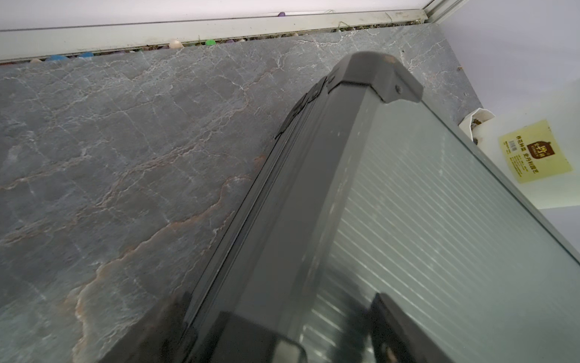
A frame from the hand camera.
The spot at pixel (541, 238) closer than the spot at pixel (23, 84)?
=> no
The spot at pixel (394, 159) closer than the spot at pixel (463, 23)?
=> yes
The spot at pixel (415, 191) closer than the spot at pixel (170, 124)?
=> yes
Measure the spot at pixel (541, 238) to the spot at pixel (394, 159), straight line. Measure in millimetres.
=> 145 millimetres
What is the distance between the spot at pixel (463, 23) and the spot at pixel (415, 191), measured point to point? Measure in millimetres.
=> 500 millimetres
What depth would a depth sensor at the camera report for the spot at pixel (203, 170)? Measure in millimetres.
=> 181 millimetres
How far is it from the spot at pixel (203, 170) over to the spot at pixel (23, 84)? Measure in millimetres.
=> 117 millimetres
